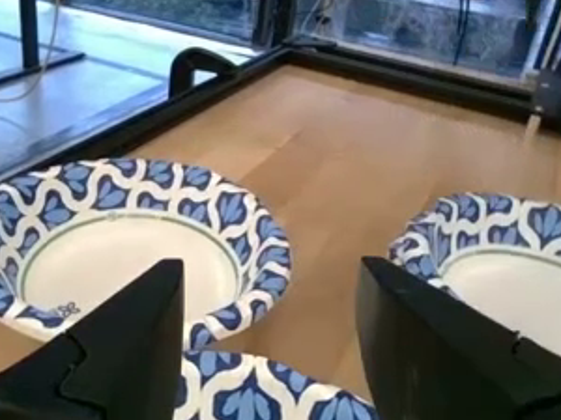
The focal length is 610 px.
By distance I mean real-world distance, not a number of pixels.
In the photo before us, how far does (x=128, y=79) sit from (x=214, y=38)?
0.573 meters

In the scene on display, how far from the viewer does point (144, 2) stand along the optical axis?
353.6 centimetres

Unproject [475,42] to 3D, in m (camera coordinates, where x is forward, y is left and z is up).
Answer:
(3.138, -0.978, 0.856)

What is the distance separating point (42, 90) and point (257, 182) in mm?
2902

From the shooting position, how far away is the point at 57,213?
38.2 centimetres

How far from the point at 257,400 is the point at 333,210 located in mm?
242

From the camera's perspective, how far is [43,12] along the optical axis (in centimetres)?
368.3

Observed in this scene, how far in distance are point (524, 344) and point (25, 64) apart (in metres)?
3.522

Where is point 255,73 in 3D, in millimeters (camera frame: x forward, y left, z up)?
(725, 32, 165)

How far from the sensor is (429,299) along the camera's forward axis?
0.090 metres

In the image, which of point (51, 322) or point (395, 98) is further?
point (395, 98)

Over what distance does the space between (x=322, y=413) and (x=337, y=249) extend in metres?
0.189

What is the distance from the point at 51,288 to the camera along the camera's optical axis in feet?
1.137

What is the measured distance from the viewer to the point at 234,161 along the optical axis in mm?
531

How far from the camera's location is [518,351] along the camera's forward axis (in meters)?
0.074

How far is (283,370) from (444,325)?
7.60 inches

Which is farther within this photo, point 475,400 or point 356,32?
point 356,32

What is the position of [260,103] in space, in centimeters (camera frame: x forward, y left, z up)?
(66.4, 2.3, 11.8)

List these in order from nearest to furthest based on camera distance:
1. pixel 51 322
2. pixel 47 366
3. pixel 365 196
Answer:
pixel 47 366
pixel 51 322
pixel 365 196

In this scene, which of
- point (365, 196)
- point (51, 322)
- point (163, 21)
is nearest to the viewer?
point (51, 322)

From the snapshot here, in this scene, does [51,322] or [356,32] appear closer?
[51,322]

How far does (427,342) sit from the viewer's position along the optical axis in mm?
79

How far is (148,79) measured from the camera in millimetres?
3378
